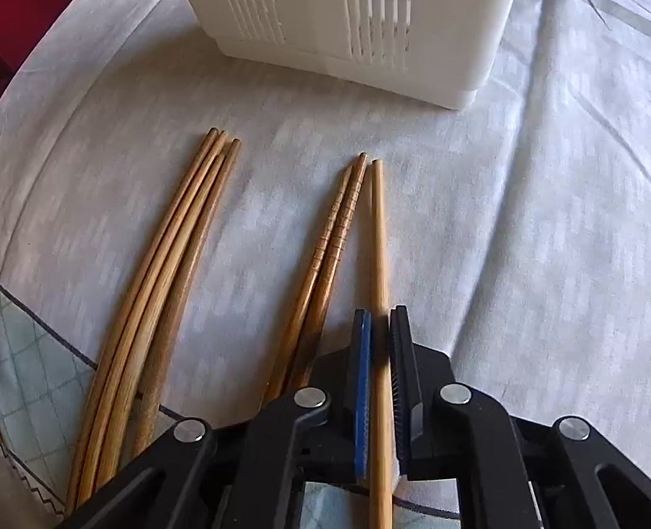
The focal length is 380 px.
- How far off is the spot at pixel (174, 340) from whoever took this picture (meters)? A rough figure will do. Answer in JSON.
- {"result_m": 0.14}
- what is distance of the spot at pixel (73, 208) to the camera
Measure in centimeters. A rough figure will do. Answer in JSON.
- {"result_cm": 17}
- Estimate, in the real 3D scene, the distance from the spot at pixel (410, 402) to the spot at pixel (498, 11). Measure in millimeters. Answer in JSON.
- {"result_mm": 111}
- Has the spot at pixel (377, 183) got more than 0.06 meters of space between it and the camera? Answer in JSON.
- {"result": true}
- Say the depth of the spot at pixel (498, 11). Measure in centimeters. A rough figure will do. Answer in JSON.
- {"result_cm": 9}
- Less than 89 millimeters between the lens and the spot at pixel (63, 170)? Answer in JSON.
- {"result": false}
